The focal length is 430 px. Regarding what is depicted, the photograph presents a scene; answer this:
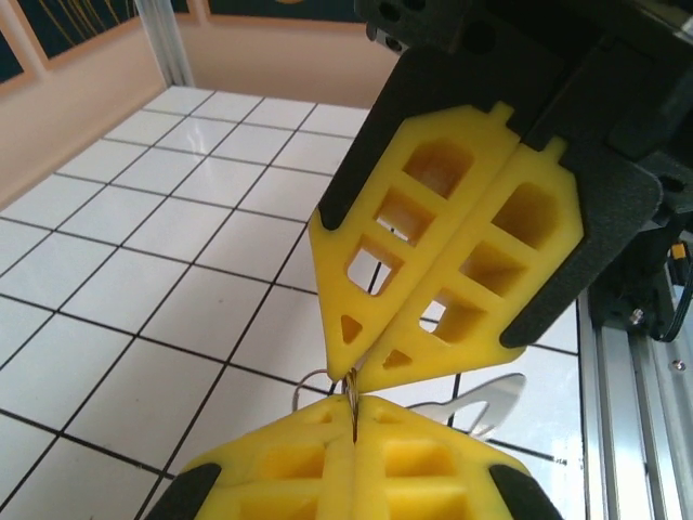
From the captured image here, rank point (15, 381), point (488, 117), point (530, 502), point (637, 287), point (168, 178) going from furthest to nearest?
point (168, 178)
point (637, 287)
point (15, 381)
point (488, 117)
point (530, 502)

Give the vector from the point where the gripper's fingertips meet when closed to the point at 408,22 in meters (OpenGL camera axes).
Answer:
(0.014, 0.091, -0.007)

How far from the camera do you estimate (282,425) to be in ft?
0.253

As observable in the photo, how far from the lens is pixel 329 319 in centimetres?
9.0

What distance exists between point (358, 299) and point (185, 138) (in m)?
0.665

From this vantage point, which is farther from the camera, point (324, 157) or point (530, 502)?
point (324, 157)

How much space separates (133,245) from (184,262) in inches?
2.97

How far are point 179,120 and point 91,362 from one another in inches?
18.01

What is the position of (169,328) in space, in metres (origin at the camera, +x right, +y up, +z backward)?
(-0.171, -0.065, -0.416)

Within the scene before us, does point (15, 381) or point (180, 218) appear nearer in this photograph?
point (15, 381)

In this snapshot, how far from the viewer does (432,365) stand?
89mm

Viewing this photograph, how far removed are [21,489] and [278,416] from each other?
19.7cm

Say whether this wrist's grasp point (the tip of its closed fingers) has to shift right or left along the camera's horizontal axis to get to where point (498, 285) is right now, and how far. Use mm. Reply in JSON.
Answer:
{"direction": "right", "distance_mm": 30}

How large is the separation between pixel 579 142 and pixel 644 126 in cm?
1.0

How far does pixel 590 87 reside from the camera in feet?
0.236

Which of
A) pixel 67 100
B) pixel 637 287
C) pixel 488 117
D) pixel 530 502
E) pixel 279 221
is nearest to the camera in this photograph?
pixel 530 502

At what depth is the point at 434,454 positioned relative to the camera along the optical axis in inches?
2.81

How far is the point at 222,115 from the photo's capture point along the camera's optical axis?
71.6cm

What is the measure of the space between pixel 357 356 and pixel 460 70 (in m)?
0.059

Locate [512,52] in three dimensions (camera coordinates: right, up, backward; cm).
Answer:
(3.0, 3.7, -7.5)

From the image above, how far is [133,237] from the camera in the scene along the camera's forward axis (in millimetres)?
510

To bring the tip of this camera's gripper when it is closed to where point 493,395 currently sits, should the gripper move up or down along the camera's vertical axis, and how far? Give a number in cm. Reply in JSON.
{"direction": "down", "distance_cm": 7.7}

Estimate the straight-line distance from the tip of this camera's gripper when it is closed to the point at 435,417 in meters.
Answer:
0.277

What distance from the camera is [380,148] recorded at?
0.266 feet

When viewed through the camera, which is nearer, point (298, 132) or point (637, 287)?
point (637, 287)

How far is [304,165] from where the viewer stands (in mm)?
604

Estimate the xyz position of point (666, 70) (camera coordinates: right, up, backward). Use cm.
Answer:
(5.3, 3.2, -7.0)
